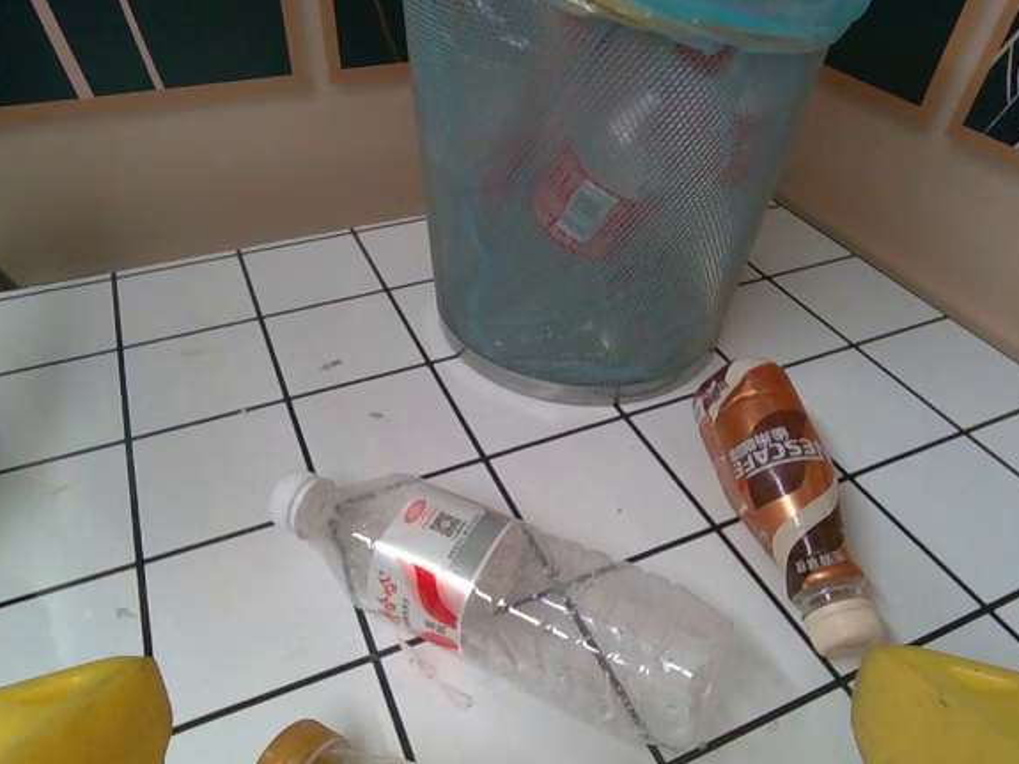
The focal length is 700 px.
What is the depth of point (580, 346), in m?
0.431
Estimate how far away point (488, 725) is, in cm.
31.4
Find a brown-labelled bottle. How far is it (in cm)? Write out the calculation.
Position in the image: (773, 467)
Opposite edges: (751, 530), (837, 487)
Span in pixels = sqrt((837 - 751)^2 + (530 - 487)^2) = 96 px
True span ≈ 4.7 cm
Distance from the camera = focal length * true span / span in pixels = 700 * 4.7 / 96 = 34.3 cm
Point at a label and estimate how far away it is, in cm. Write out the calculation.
Position in the image: (431, 555)
Opposite edges: (403, 628), (456, 497)
Span in pixels = sqrt((456 - 403)^2 + (628 - 497)^2) = 141 px
True span ≈ 6.5 cm
Distance from the camera = focal length * true span / span in pixels = 700 * 6.5 / 141 = 32.3 cm
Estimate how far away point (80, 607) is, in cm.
35.2
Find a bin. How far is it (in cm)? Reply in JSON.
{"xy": [605, 153], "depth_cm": 33.8}
